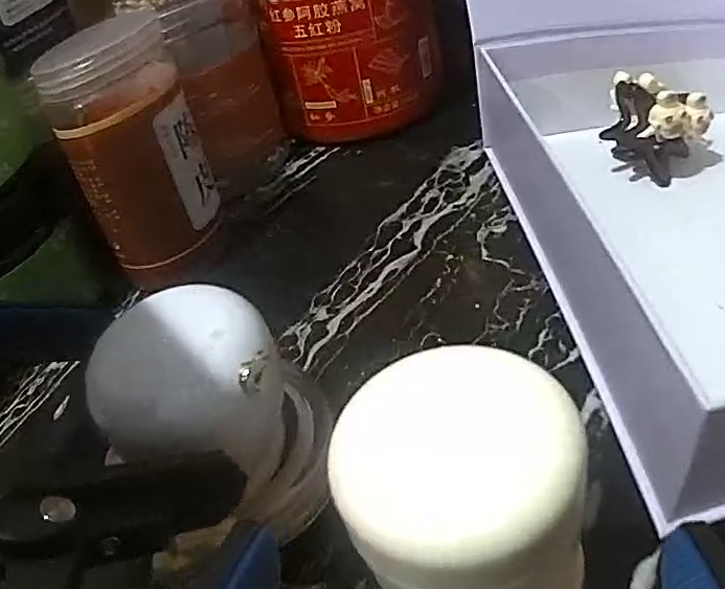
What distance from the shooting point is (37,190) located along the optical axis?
0.834 ft

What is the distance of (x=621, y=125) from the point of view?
0.267m

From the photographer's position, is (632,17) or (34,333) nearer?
(34,333)

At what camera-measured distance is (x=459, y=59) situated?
1.249 ft

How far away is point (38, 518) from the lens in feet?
0.322

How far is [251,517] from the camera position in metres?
0.158

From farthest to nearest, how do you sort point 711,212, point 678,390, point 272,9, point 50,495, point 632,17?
point 272,9 > point 632,17 > point 711,212 > point 678,390 > point 50,495

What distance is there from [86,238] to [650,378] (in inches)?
9.91

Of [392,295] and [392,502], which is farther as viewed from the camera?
[392,295]

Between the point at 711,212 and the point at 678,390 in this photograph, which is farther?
the point at 711,212

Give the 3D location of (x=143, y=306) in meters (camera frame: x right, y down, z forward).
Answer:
(-0.058, 0.002, 0.162)

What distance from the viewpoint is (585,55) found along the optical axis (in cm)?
29.1

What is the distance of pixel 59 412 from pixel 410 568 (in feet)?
0.661

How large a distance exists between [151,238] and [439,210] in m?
0.133

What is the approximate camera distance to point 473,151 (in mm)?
330

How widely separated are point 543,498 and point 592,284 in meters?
0.101

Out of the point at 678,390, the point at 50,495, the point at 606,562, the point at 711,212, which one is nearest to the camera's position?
the point at 50,495

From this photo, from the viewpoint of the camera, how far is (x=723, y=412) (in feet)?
0.409

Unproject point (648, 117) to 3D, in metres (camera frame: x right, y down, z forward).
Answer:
(0.122, -0.081, 0.256)

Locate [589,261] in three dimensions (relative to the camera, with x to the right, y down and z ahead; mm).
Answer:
(70, -11, 190)

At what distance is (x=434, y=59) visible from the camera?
13.78 inches

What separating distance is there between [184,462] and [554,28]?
261 mm

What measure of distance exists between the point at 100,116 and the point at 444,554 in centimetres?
21.3
